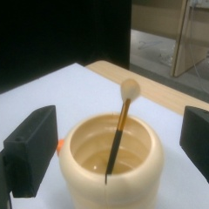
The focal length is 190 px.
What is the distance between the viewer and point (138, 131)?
8.05 inches

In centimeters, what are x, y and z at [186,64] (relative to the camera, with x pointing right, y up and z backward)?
(69.8, 34.7, -163.1)

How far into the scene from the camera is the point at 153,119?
13.64 inches

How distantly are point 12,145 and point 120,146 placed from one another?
7.03 inches

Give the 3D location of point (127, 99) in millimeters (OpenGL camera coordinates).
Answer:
(24, 5, -202)

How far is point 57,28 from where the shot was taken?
499 millimetres

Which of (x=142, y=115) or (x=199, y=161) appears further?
(x=142, y=115)

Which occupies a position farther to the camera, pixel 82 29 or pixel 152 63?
pixel 152 63

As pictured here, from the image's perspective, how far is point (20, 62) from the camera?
1.504 ft

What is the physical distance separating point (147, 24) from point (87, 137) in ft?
5.12

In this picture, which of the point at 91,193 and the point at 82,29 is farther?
the point at 82,29

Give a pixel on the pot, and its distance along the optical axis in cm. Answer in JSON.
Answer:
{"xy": [122, 193], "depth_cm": 15.0}

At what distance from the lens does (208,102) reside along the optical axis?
4.553 ft

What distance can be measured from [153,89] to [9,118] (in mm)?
326

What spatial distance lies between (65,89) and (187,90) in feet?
4.29

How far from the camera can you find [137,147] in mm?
214

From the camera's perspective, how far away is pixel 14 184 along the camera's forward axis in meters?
0.07

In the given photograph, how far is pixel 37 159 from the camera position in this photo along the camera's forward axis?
7.4 centimetres
